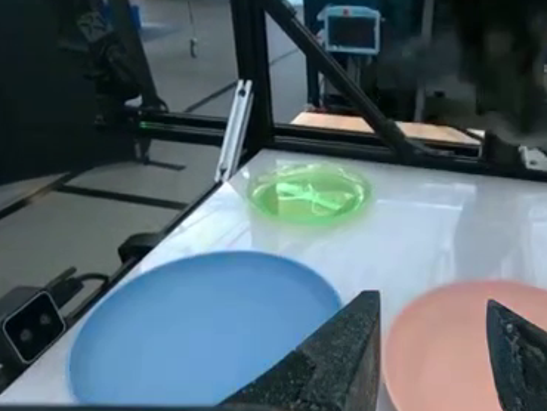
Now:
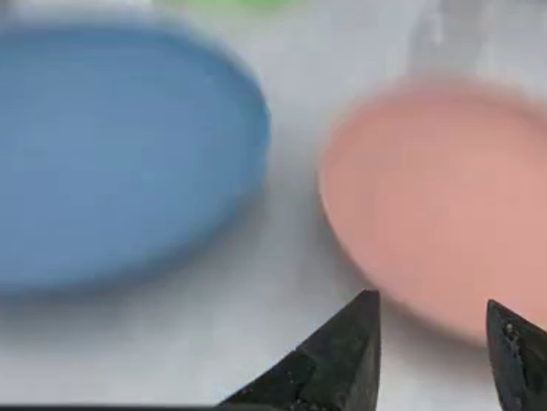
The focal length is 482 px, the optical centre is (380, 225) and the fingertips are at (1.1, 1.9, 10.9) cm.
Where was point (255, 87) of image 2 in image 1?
[329, 286]
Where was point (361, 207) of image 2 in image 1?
[410, 377]
